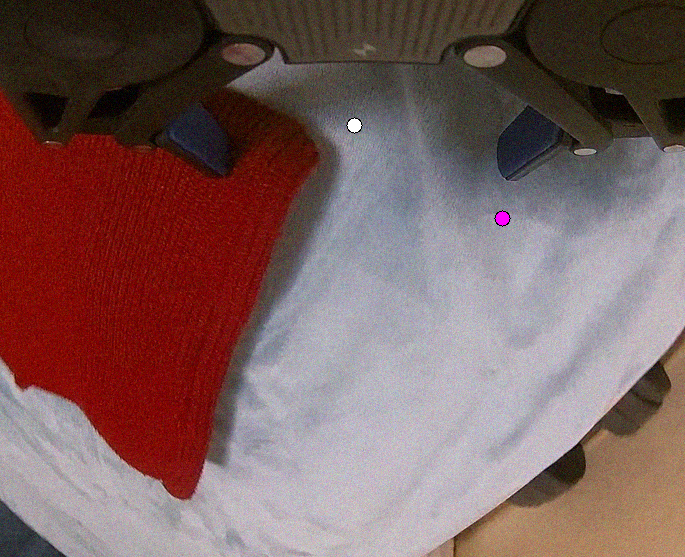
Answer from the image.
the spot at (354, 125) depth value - 16.5 centimetres.
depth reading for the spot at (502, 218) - 16.6 centimetres.
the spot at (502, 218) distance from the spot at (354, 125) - 7.5 centimetres.
